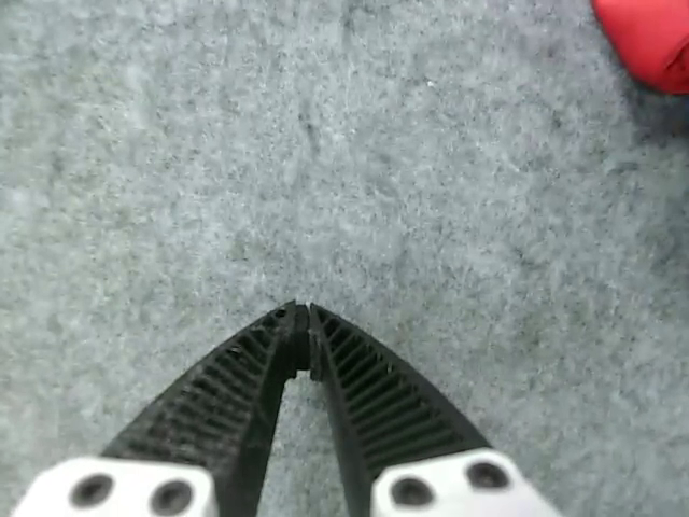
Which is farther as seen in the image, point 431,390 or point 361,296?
point 361,296

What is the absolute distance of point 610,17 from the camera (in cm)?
13.5

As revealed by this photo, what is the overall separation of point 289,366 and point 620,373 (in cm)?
9.3

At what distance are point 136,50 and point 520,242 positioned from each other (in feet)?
0.404

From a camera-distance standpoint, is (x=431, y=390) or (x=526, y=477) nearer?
(x=431, y=390)

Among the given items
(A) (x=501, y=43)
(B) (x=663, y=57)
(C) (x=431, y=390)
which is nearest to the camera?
(C) (x=431, y=390)

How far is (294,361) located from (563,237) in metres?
0.083

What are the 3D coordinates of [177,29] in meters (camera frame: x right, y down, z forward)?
(-0.047, -0.064, 0.142)

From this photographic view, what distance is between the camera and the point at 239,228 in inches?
5.45

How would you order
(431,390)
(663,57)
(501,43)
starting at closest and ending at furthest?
1. (431,390)
2. (663,57)
3. (501,43)

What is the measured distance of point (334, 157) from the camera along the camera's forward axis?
5.51 inches

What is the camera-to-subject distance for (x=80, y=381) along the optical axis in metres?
0.135

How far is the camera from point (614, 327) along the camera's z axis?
0.138 meters

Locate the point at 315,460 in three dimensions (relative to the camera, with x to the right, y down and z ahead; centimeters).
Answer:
(-0.6, 5.7, 13.5)

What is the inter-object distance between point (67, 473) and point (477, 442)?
6.6 centimetres

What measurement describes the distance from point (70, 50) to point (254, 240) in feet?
0.251

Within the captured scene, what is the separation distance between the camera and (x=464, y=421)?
0.298 ft

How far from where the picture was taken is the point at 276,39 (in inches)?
5.58

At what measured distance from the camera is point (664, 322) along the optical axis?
139 millimetres

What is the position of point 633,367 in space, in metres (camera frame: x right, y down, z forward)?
(0.083, 0.033, 0.138)

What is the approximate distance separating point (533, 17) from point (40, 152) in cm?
14.7

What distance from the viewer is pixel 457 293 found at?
0.453 ft
